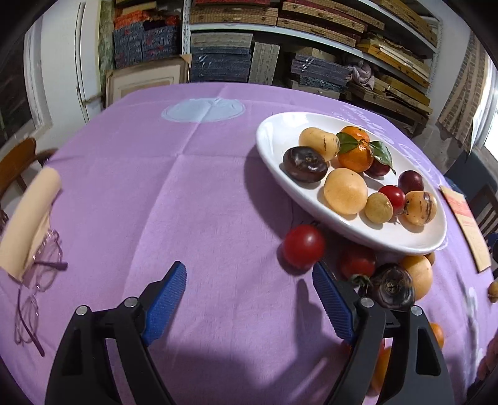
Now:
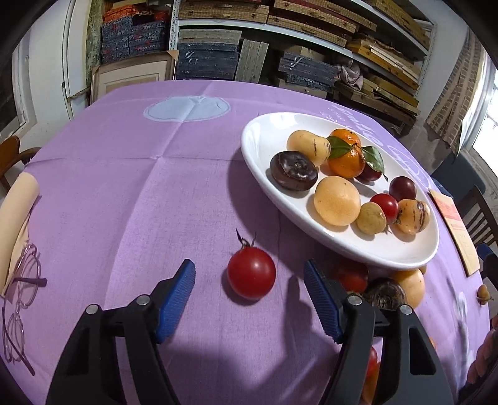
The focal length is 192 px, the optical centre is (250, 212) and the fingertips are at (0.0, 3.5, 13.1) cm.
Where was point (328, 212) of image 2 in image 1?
[336, 200]
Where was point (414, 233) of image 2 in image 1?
[422, 223]
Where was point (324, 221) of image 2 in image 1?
[333, 209]
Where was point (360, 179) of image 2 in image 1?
[370, 174]
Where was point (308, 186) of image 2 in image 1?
[318, 178]
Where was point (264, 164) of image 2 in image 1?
[278, 158]
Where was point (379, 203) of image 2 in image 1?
[386, 193]
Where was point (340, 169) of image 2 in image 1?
[349, 164]
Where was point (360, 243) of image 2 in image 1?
[368, 230]
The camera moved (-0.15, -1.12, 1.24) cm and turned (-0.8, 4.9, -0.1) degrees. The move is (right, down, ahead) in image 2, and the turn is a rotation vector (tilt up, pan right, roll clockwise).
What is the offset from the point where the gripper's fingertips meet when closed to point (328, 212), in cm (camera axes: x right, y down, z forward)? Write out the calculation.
Same point in image 1: (336, 200)
Lens distortion: too large to triangulate
Depth ≈ 14.0 cm
Right of the camera ≈ 6.0 cm
Down from the camera ≈ 0.0 cm
Offset = (right, down, depth) - fingertips = (6.0, 0.0, 14.0) - (0.0, 3.5, 13.1) = (6.0, -3.5, 0.9) cm
Between the fingers? no
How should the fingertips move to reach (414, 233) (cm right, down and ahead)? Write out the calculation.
Same point in image 1: (422, 223)
Lens distortion: too large to triangulate
Depth ≈ 14.3 cm
Right of the camera ≈ 17.0 cm
Down from the camera ≈ 2.1 cm
Offset = (right, down, depth) - fingertips = (17.0, 2.1, 14.3) - (0.0, 3.5, 13.1) = (17.0, -1.4, 1.2) cm
Between the fingers? no
